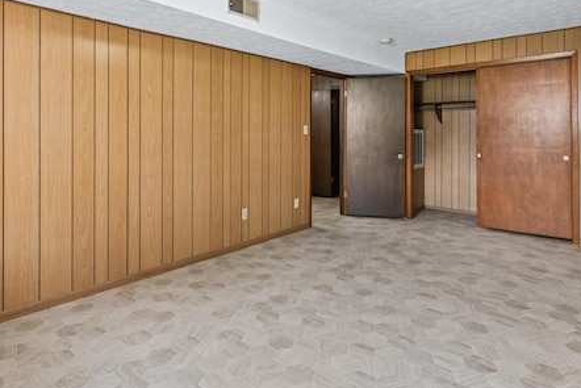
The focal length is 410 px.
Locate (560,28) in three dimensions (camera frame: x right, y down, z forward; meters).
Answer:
(2.92, -1.79, 4.31)

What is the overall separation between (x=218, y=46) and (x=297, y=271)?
2.29m

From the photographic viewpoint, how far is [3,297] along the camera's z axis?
281 cm

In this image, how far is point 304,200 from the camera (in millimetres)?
5339

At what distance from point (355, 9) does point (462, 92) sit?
3288 millimetres

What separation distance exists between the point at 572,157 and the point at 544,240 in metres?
0.98

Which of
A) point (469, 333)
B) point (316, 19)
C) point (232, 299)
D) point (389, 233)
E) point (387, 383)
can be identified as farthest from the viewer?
point (389, 233)

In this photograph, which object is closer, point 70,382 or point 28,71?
point 70,382

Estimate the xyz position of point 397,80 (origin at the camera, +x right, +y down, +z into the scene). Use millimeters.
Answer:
(1524, -1612, 5741)

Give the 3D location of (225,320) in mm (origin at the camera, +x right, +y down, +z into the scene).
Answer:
(-426, 821, 2792)

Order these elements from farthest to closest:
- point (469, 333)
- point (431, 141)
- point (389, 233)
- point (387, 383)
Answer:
point (431, 141) > point (389, 233) > point (469, 333) > point (387, 383)

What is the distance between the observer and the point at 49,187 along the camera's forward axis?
2984 millimetres

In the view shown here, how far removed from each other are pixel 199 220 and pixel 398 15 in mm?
2777

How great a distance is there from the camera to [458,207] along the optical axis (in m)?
6.47

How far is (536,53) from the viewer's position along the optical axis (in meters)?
4.53

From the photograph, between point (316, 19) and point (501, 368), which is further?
point (316, 19)

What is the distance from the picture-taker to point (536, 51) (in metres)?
4.54

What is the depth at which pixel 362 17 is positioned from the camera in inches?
155

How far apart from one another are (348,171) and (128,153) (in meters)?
3.52

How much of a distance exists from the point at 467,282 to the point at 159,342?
2417 millimetres

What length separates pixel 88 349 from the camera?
2429 millimetres

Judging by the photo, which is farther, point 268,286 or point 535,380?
point 268,286

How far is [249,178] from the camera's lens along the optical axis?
179 inches
